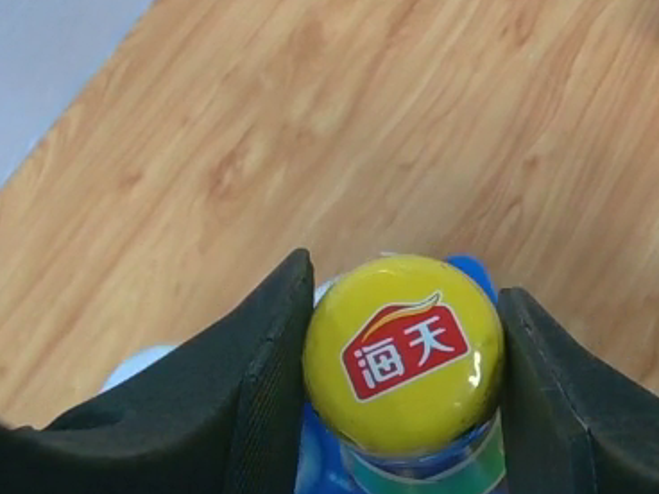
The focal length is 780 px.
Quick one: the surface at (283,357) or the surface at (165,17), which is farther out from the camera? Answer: surface at (165,17)
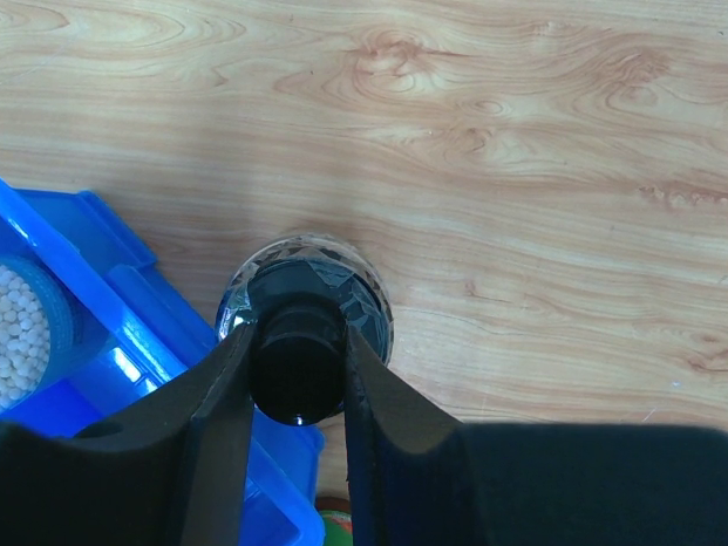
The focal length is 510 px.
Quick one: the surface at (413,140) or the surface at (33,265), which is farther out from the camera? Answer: surface at (413,140)
